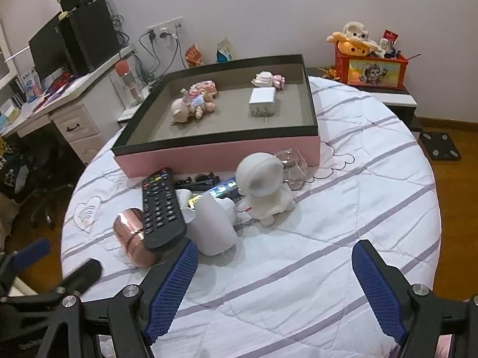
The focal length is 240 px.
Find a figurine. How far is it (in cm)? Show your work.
Position in the image: (263, 189)
Opposite edges: (252, 153), (274, 216)
Span in the image = sqrt((274 - 252)^2 + (216 - 153)^2) = 67 px
Real span: about 6.4 cm
Depth = focal length * real span / span in the image = 240 * 6.4 / 67 = 22.9 cm
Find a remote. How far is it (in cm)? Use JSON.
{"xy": [162, 208], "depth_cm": 21.5}
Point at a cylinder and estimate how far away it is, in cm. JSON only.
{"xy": [132, 237], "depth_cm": 20.1}
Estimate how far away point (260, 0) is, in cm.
90.3
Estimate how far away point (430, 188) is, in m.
0.245
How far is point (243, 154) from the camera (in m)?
0.275
